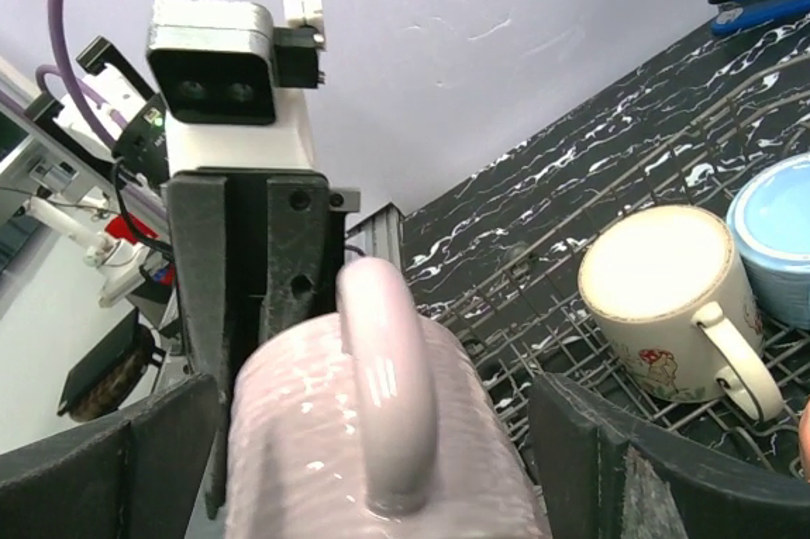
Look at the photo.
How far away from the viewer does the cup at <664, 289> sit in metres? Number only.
0.352
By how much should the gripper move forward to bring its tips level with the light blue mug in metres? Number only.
0.190
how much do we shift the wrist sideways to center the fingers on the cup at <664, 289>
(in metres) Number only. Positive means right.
+0.177
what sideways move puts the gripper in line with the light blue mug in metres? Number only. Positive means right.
+0.261
